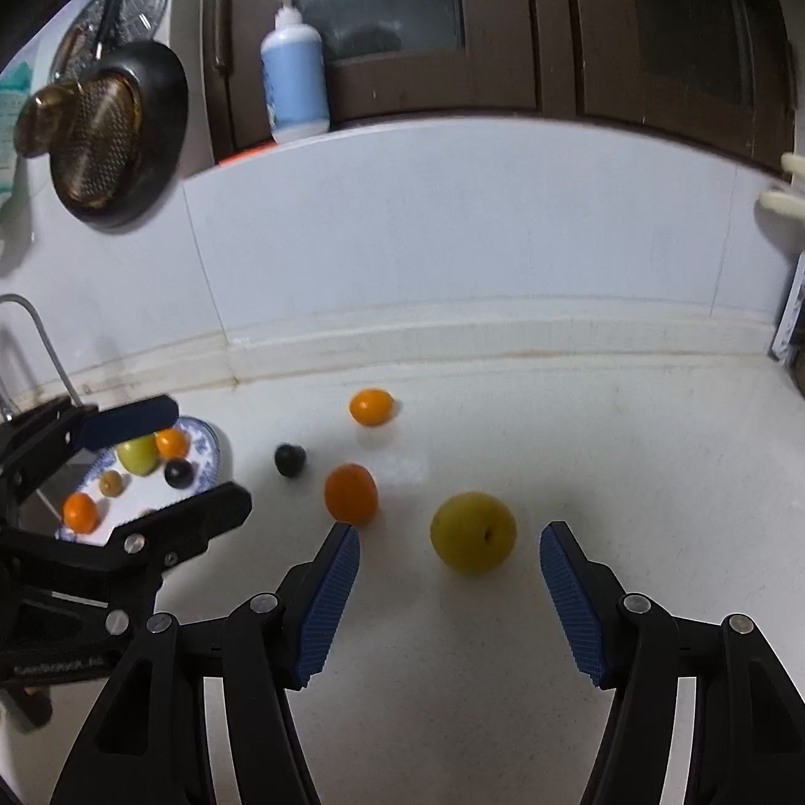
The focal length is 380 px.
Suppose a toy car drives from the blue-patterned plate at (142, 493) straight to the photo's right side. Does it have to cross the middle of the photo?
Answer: yes
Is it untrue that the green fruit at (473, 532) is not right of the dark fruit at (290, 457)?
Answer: yes
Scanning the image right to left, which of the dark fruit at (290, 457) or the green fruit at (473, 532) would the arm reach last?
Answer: the dark fruit
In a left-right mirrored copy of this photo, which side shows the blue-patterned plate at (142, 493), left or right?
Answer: right
